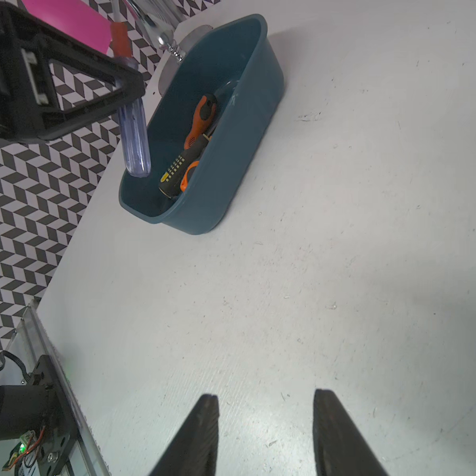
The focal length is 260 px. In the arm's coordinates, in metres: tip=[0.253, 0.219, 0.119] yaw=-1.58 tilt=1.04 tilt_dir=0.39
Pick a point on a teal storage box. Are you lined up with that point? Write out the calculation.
Teal storage box: pixel (233, 55)
Going straight down, the gripper lands at: (345, 396)
Gap right in the picture ≈ -0.077 m
Gap up in the picture ≈ 0.372 m
Picture right, in the arm's axes = (cos(yaw), sin(yaw)) = (cos(-1.58), sin(-1.58)) = (-0.009, -1.000)
Picture up, in the arm's axes = (-sin(yaw), cos(yaw)) = (1.000, -0.009)
Move = gap right × picture right + gap up × picture up = -0.077 × (-0.009, -1.000) + 0.372 × (1.000, -0.009) = (0.373, 0.074) m
Target = tip + move = (0.253, 0.219) + (0.373, 0.074) = (0.626, 0.293) m
Distance to move = √(0.373² + 0.074²) = 0.380 m
Lined up (within 0.02 m)? 0.380 ≥ 0.02, so no
